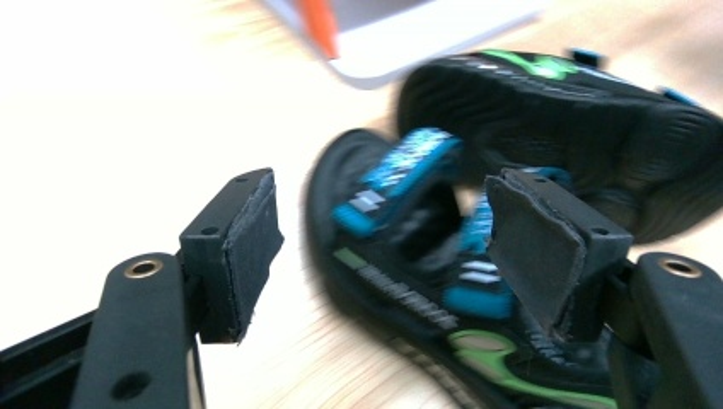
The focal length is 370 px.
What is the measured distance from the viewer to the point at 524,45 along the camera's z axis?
0.338 meters

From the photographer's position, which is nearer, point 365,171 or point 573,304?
point 573,304

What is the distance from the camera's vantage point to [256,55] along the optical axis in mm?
288

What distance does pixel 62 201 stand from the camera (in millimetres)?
204

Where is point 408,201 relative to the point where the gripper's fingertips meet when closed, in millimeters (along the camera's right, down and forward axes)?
(16, 3, 55)

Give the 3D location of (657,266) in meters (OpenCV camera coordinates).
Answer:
(0.054, 0.011, 0.067)

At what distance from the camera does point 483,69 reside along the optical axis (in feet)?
0.616

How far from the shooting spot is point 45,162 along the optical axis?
216 mm

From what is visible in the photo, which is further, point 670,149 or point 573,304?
point 670,149

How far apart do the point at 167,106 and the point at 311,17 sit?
0.119 m

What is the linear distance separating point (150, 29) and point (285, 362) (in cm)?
27.8

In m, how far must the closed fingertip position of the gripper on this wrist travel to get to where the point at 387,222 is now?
0.052

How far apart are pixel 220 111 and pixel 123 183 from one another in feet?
0.252

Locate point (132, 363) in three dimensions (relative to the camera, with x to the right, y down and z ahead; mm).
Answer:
(-32, 22, 51)

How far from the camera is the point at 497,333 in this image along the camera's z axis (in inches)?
5.40

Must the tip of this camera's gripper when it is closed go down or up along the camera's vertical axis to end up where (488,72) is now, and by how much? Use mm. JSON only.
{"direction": "up", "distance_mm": 62}

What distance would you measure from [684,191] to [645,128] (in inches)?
1.61

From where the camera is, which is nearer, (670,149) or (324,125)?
(670,149)

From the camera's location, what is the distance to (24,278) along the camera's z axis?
0.180 meters

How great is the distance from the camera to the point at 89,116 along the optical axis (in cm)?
23.8

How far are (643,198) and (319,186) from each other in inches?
6.55

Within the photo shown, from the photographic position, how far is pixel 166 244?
197 mm

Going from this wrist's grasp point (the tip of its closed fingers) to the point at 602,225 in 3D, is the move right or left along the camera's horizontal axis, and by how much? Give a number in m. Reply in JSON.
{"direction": "right", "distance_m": 0.044}

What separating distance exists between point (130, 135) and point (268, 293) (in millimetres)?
141

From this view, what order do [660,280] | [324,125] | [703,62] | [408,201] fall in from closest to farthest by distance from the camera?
1. [660,280]
2. [408,201]
3. [324,125]
4. [703,62]

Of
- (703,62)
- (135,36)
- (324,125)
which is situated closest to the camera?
(324,125)

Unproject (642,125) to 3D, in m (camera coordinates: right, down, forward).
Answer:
(0.130, -0.037, 0.170)
